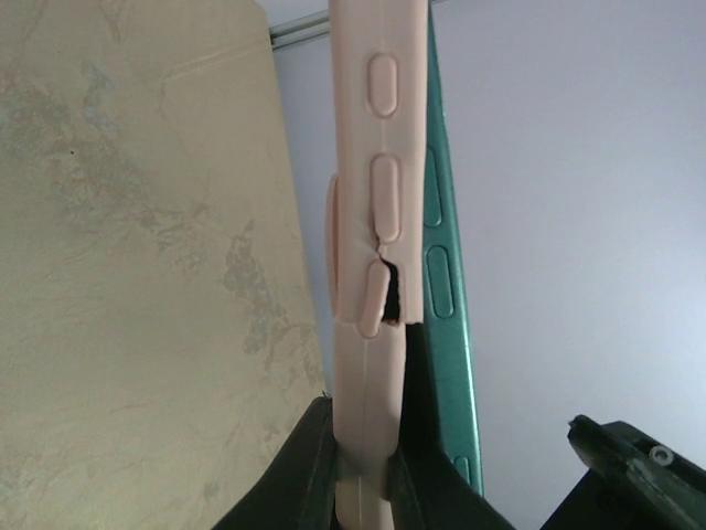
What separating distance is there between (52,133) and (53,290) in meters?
0.114

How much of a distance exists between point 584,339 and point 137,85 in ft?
2.285

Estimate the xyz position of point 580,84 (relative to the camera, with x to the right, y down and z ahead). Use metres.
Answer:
(0.345, -0.277, 0.650)

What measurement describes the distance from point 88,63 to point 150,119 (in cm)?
7.0

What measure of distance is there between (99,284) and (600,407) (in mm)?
723

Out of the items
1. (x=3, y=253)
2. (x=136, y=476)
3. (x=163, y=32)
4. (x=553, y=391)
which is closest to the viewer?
(x=3, y=253)

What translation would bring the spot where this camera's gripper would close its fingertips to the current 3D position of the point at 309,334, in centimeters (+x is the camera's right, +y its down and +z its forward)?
(-7.3, 7.4, 59.6)

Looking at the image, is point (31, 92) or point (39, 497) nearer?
point (39, 497)

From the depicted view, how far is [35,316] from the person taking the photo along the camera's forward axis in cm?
27.8

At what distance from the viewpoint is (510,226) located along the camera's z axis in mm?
697

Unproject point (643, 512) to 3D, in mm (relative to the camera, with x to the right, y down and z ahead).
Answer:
(95, 81, 140)

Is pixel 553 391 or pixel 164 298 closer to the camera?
pixel 164 298

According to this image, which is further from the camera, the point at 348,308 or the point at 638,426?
the point at 638,426

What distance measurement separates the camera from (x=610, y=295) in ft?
2.187

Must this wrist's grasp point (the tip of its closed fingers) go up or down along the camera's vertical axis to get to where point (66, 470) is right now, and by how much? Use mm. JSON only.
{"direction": "down", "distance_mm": 102}

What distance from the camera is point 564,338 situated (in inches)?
27.21

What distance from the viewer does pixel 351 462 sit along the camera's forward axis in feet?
0.233

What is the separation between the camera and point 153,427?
0.359 metres

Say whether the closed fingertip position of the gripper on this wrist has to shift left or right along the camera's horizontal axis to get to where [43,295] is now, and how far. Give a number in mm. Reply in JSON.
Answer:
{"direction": "left", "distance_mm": 209}

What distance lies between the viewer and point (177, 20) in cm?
46.5

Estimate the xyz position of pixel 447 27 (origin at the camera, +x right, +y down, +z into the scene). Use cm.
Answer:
(15.0, -38.6, 69.1)

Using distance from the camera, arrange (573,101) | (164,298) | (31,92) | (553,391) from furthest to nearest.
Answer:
(553,391)
(573,101)
(164,298)
(31,92)

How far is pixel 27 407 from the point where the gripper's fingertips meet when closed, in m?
0.272

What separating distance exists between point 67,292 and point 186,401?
6.11 inches

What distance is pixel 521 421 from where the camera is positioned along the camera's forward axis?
72.3cm

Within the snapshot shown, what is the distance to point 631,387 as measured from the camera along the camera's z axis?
67.0cm

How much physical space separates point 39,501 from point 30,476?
0.71 inches
